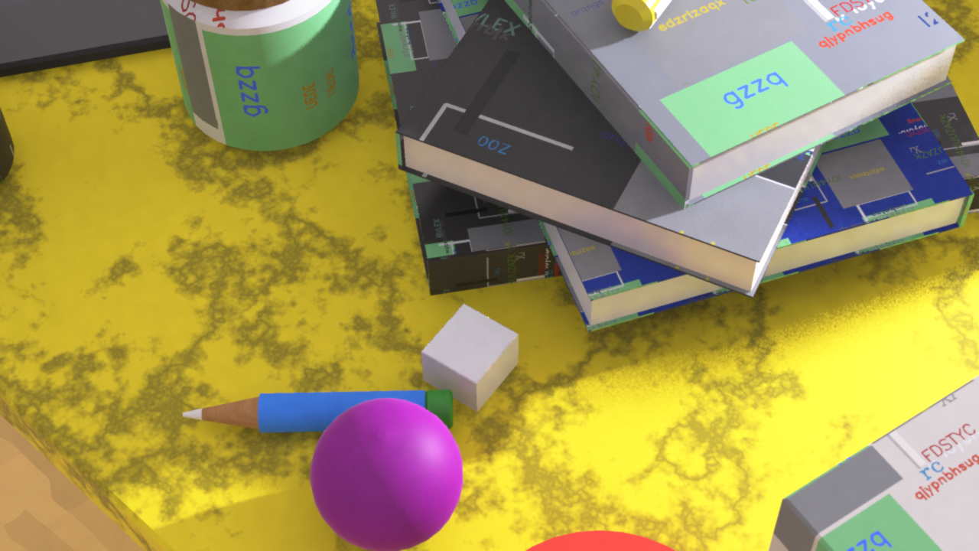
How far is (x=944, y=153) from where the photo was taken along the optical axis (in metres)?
0.656

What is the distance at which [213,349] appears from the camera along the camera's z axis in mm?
656

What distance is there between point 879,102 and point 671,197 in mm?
96

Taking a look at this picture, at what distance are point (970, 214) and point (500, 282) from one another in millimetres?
211

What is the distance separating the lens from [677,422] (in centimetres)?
63.1

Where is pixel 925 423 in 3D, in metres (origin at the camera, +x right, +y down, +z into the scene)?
(0.105, 0.036, 0.380)

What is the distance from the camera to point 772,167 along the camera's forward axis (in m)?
0.621

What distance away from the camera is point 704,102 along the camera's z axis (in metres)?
0.609

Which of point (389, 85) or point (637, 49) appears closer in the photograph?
point (637, 49)

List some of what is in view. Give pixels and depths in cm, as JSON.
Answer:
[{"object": "ball", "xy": [386, 474], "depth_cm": 55.8}]

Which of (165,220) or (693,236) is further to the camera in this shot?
(165,220)

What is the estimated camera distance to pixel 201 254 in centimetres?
68.7

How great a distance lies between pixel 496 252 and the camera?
2.154ft

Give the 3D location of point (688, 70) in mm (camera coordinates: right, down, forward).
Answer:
(78, -81, 620)

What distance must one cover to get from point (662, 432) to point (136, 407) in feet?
0.698

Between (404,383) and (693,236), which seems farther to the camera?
(404,383)

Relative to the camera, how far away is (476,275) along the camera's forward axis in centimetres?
66.7

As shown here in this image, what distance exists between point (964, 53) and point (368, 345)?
1.068 ft
